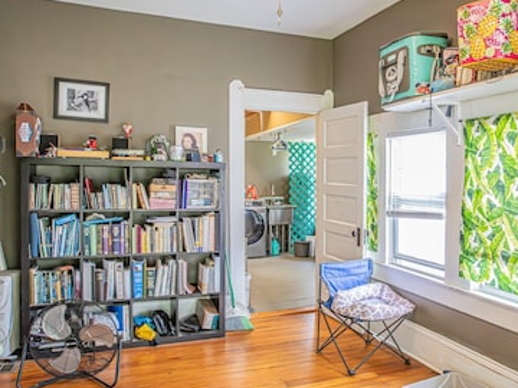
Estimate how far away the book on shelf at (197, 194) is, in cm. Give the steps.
Edge pixels: (181, 192), (218, 192)
Real size ≈ 31.4 cm
Size in the image = 218 - 181 = 37 px
Focal length ≈ 490 px
Distance from the camera = focal length × real size / size in the image = 490 × 31.4 / 37 = 415.8 cm
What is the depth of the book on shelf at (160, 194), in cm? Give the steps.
Edge pixels: (162, 177), (162, 209)
Real size ≈ 25.6 cm
Size in the image = 209 - 177 = 32 px
Distance from the camera = focal length × real size / size in the image = 490 × 25.6 / 32 = 392.0 cm
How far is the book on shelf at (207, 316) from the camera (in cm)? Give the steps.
Edge pixels: (207, 298), (207, 330)
Real size ≈ 26.1 cm
Size in the image = 330 - 298 = 32 px
Distance from the camera = focal length × real size / size in the image = 490 × 26.1 / 32 = 399.7 cm
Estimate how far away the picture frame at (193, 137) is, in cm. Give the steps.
Edge pixels: (174, 139), (207, 139)
Real size ≈ 29.4 cm
Size in the image = 207 - 174 = 33 px
Distance from the camera = focal length × real size / size in the image = 490 × 29.4 / 33 = 436.5 cm
